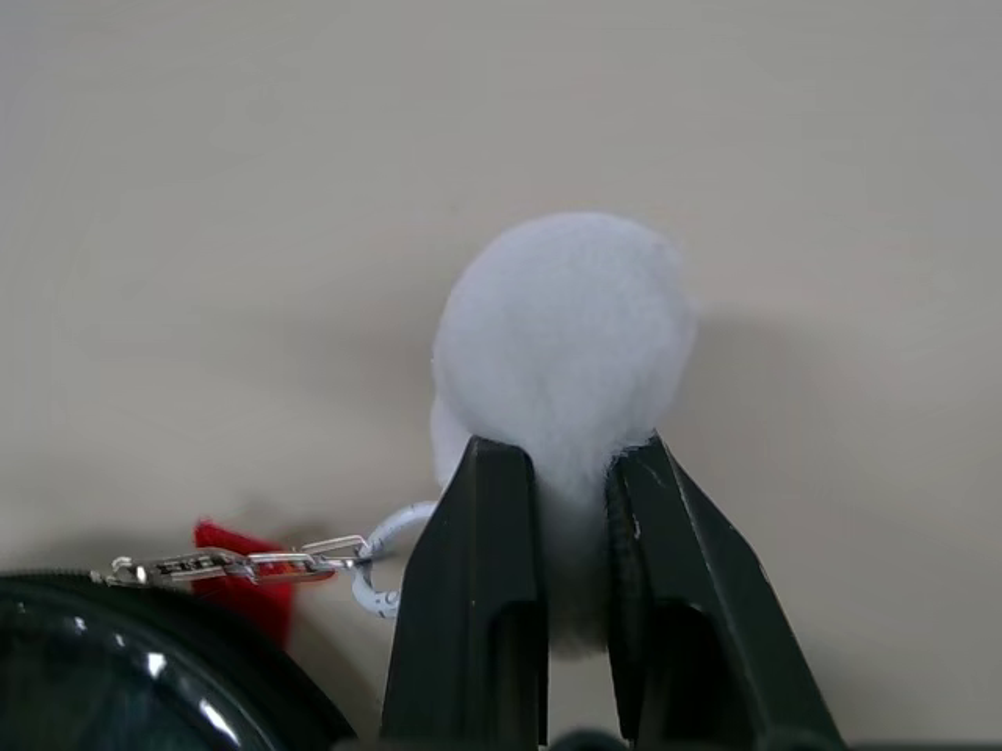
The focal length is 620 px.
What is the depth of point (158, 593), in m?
0.129
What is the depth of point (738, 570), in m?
0.064
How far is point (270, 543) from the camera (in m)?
0.142
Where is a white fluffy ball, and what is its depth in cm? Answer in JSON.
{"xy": [564, 337], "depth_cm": 8.1}
